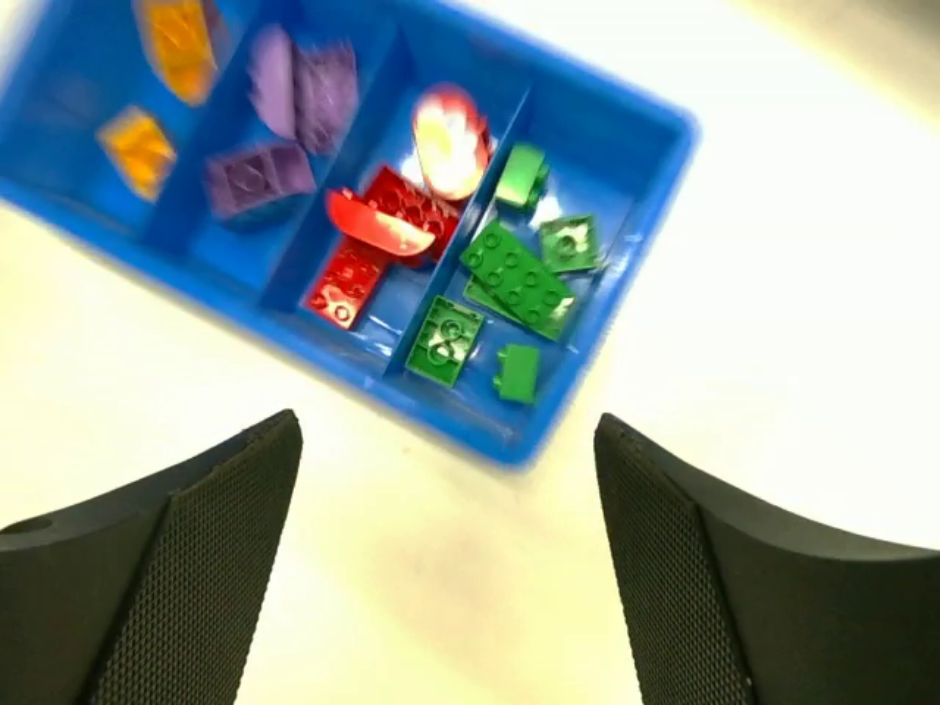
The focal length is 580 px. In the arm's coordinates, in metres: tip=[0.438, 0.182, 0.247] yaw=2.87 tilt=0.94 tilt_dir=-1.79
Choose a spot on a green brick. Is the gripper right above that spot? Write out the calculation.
Green brick: at (442, 348)
Going straight down, the gripper lands at: (484, 405)
Gap right in the image ≈ -0.025 m
Gap up in the image ≈ 0.035 m
Image right, in the arm's axes = (cos(yaw), sin(yaw)) = (cos(2.87), sin(2.87)) = (-0.963, 0.268)
Image up, in the arm's axes = (-sin(yaw), cos(yaw)) = (-0.268, -0.963)
Move = gap right · image right + gap up · image up = -0.025 · (-0.963, 0.268) + 0.035 · (-0.268, -0.963) = (0.015, -0.040) m
Target = tip + move = (0.438, 0.182) + (0.015, -0.040) = (0.453, 0.142) m
Distance to move = √(0.015² + (-0.040)²) = 0.043 m
Lined up (within 0.02 m)? 0.043 ≥ 0.02, so no
